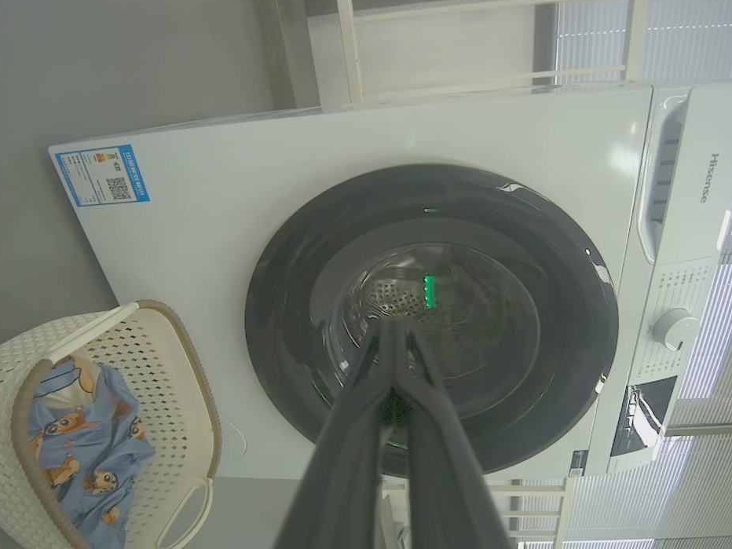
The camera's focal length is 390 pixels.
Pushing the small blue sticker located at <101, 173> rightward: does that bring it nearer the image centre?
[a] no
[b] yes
b
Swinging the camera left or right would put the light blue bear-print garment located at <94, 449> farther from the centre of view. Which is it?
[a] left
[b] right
b
